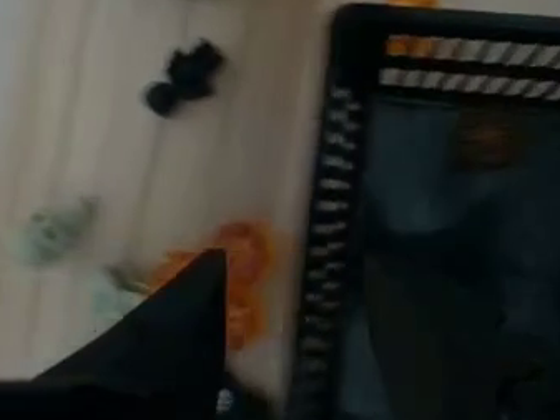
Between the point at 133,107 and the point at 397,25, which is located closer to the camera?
the point at 397,25

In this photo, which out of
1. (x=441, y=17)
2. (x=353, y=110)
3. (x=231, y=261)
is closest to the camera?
(x=441, y=17)

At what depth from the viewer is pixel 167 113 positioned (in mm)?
204

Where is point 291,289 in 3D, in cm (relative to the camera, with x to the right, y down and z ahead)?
(0.4, 3.0, 20.5)

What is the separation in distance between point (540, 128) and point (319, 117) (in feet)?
0.302

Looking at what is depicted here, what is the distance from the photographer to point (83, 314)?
215mm

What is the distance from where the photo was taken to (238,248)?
20.0 cm

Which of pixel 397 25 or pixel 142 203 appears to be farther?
pixel 142 203

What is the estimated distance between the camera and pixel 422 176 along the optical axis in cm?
19.6

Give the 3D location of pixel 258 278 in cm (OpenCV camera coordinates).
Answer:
(-0.8, 2.5, 20.2)

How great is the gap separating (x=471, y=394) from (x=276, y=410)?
0.484ft

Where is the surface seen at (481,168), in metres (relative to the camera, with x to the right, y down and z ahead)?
(0.071, -0.015, 0.193)

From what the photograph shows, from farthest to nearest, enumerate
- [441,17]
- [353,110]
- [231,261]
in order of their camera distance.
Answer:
[231,261] > [353,110] > [441,17]

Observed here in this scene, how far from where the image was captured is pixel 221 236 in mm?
204

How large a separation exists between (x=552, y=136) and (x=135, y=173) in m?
0.154

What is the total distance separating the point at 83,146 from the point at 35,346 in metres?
0.084

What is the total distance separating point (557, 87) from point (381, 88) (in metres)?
0.056

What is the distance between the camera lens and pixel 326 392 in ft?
0.633

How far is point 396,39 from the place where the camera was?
0.516 ft

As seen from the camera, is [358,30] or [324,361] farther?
[324,361]

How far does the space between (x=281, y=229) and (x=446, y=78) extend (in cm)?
7.9

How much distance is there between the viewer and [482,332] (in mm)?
72

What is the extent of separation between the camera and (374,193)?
198mm
